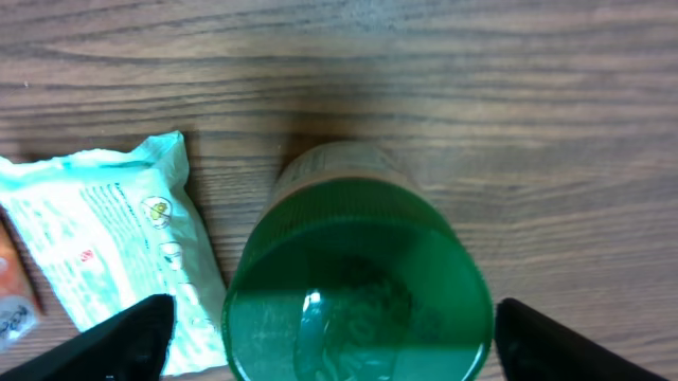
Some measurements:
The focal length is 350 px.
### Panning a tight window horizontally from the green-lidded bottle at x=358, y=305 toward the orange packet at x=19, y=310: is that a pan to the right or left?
left

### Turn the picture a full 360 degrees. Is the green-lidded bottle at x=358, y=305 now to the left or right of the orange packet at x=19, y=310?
right

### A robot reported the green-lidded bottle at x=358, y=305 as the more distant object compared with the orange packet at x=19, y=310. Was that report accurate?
no

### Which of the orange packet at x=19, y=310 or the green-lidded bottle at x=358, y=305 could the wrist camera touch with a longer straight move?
the orange packet

